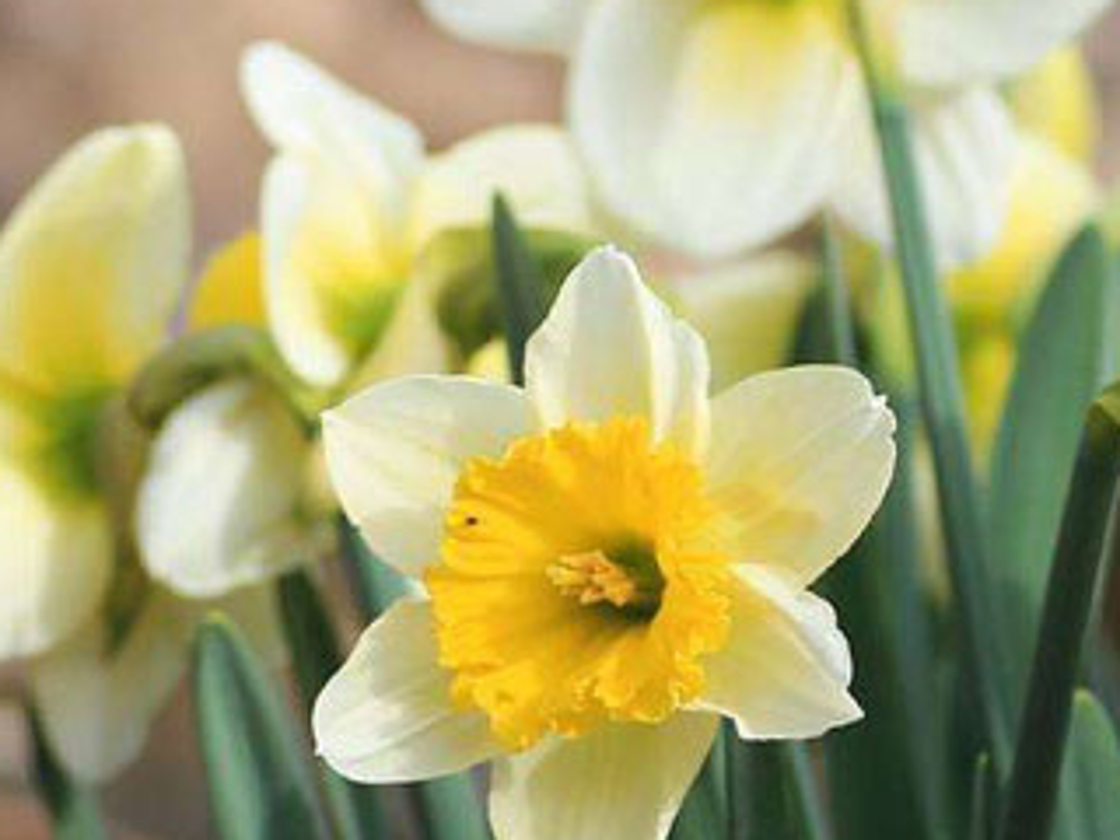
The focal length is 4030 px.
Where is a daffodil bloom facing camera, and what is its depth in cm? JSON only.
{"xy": [596, 579], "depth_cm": 49.8}
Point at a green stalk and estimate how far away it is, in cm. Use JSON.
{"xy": [939, 393], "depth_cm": 58.8}
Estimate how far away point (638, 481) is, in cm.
49.5
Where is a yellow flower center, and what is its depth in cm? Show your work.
Pixel: (579, 582)
Opposite edges: (498, 736), (652, 435)
Size in the image = √((652 − 498)² + (736 − 435)²) = 338 px
Actual size ≈ 4.2 cm
Distance from the camera = focal length × actual size / size in the image = 4030 × 4.2 / 338 = 50.1 cm
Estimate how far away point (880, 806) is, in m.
0.61
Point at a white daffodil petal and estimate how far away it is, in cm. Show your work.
Pixel: (92, 264)
Opposite edges: (29, 383), (162, 127)
Size in the image = √((162 − 29)² + (383 − 127)²) = 288 px
Actual size ≈ 4.3 cm
Distance from the camera = focal length × actual size / size in the image = 4030 × 4.3 / 288 = 60.2 cm
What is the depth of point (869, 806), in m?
0.62
